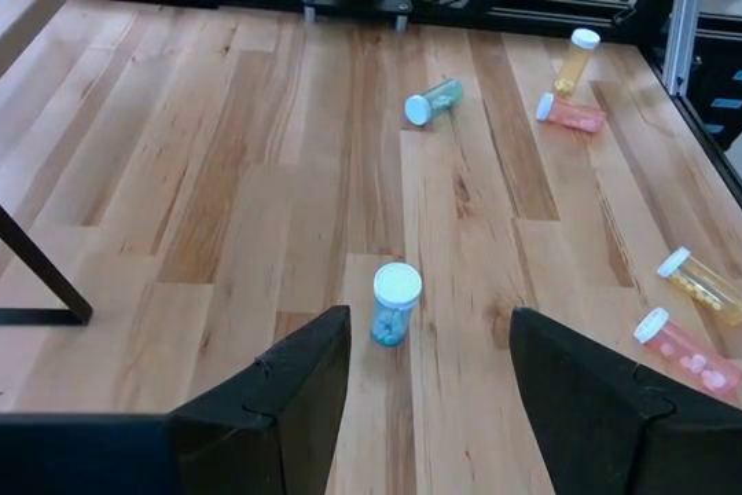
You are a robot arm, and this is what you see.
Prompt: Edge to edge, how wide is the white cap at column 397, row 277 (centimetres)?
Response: I'd say 2.5cm.

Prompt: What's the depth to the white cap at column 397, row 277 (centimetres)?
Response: 24.4cm, roughly.

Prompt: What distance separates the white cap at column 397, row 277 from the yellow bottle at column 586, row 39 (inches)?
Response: About 13.6in, straight-line.

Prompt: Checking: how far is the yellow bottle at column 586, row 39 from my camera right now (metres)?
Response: I'd estimate 0.434m.

